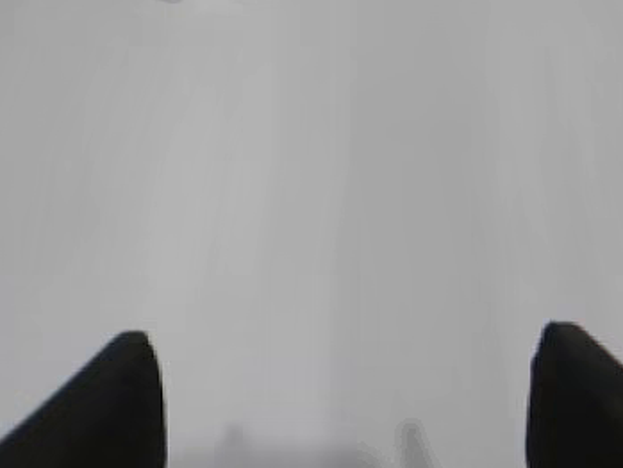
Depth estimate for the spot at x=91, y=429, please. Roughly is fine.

9cm.

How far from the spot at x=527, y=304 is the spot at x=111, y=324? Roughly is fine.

About 14cm.

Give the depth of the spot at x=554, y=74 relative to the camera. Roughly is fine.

About 37cm from the camera.

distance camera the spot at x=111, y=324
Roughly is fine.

It's about 31cm away.

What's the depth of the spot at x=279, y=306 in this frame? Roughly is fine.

Roughly 31cm.

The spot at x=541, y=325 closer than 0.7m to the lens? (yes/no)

yes

